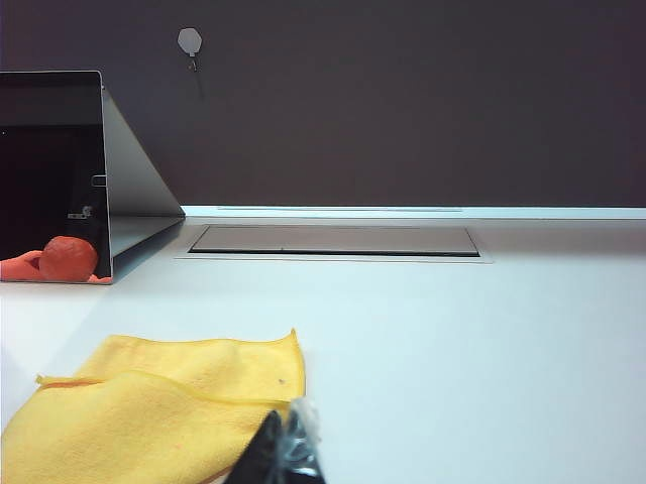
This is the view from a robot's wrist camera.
(1) Locate a yellow rag with one point.
Solution: (x=152, y=408)
(2) So how far away from us is the point at (x=63, y=163) in this picture in millimeters? A rough figure will do. Don't use digits.
Solution: Five hundred five millimetres.
